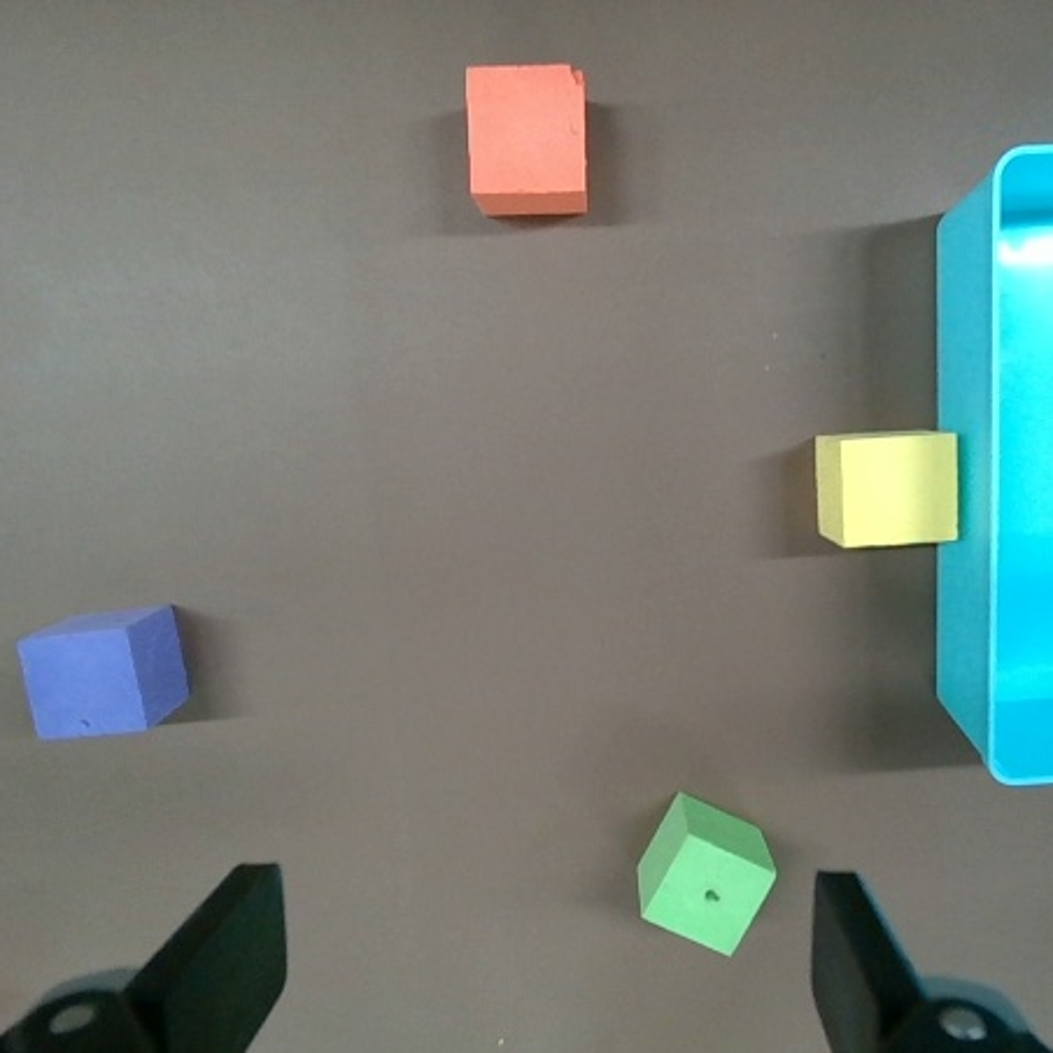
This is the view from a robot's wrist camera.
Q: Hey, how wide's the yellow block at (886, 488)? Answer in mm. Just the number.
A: 75
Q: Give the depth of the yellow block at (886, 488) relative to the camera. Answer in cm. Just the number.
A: 48.6
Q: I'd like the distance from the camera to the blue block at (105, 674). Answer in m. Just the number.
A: 0.498
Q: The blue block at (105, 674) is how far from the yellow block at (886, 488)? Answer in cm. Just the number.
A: 44.2
